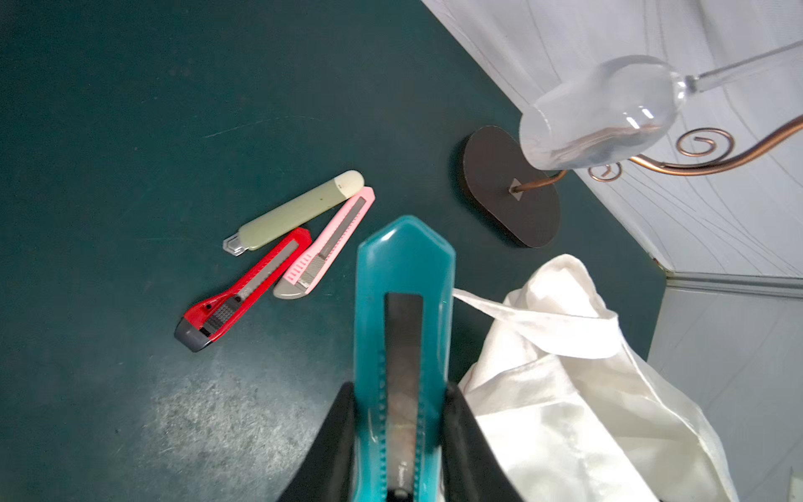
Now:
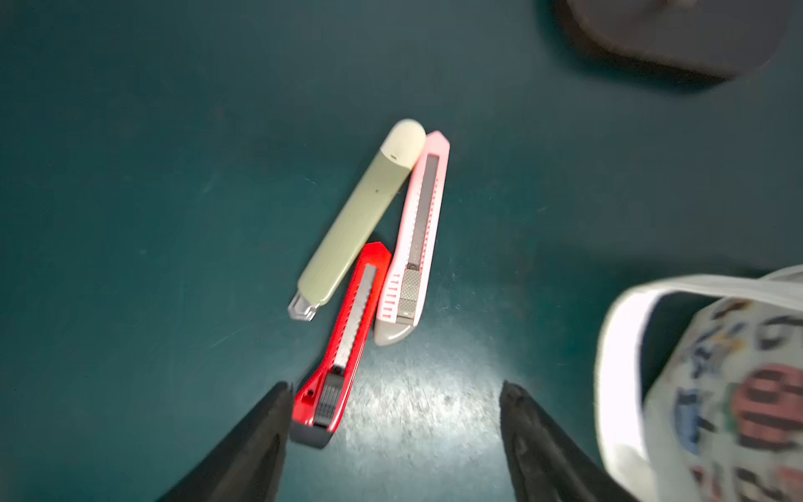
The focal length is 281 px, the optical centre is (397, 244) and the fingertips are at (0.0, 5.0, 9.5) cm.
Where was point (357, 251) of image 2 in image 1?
[291, 228]
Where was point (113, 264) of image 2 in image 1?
[105, 144]
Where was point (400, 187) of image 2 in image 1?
[335, 205]
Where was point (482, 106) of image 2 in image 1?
[400, 190]
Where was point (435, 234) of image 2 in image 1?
[344, 244]
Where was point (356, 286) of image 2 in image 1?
[279, 249]
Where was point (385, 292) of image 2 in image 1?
[297, 263]
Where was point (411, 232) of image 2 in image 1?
[330, 235]
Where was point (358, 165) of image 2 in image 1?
[315, 179]
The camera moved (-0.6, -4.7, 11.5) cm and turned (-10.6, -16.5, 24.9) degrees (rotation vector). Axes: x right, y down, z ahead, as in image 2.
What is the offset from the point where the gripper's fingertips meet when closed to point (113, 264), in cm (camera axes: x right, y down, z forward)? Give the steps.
In image 1: (105, 144)
Lens distortion: small
Without the rotation = (105, 144) rotated by (10.6, 16.5, -24.9) degrees = (208, 209)
Parallax in x = 208 - 113 = 95 px
Pixels from centre = 208 - 397 = -189 px
Depth = (focal length * move right - pixels from centre * move ahead) / parallax = (281 * (-0.6) - (-189) * 11.5) / 95 = (-168.6 - (-2173.5)) / 95 = 2004.9 / 95 = 21.1 cm
Right of the camera = (x - centre x) * depth / focal length = (113 - 397) * 21.1 / 281 = -21.3 cm
Down from the camera = (y - centre y) * depth / focal length = (264 - 244) * 21.1 / 281 = 1.5 cm
From the fingertips = (right, down, depth) - fingertips = (-21.3, 1.5, 21.1) - (0.0, 5.0, 9.5) = (-21.3, -3.5, 11.6) cm
Between the fingers? no
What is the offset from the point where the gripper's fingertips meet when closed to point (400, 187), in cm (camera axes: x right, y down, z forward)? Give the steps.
In image 1: (335, 205)
Lens distortion: small
Without the rotation = (335, 205) rotated by (10.6, 16.5, -24.9) degrees = (392, 166)
Parallax in y = 166 - 187 = -21 px
Pixels from centre = 166 - 244 = -78 px
Depth = (focal length * move down - pixels from centre * move ahead) / parallax = (281 * (-4.7) - (-78) * 11.5) / (-21) = (-1320.7 - (-897)) / (-21) = -423.7 / (-21) = 20.2 cm
Right of the camera: about 0.2 cm
Down from the camera: about -3.8 cm
From the fingertips = (right, down, depth) - fingertips = (0.2, -3.8, 20.2) - (0.0, 5.0, 9.5) = (0.2, -8.8, 10.7) cm
Between the fingers? no
